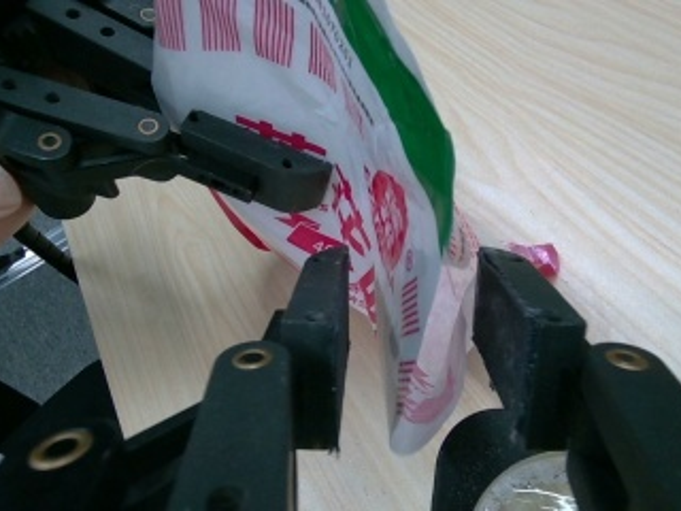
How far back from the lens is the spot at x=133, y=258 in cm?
30
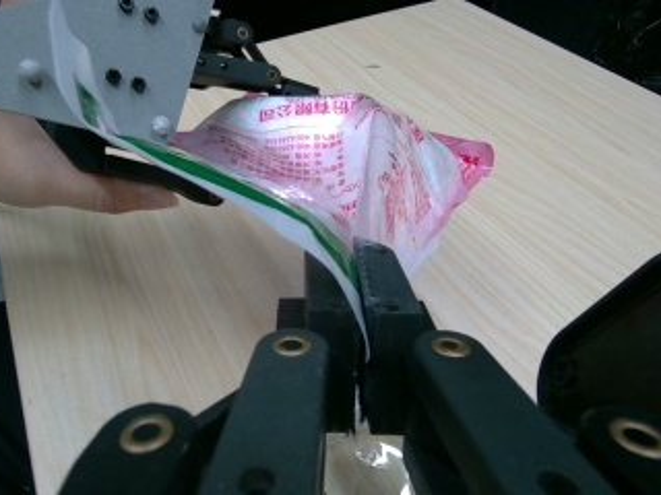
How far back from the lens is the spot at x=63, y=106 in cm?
12
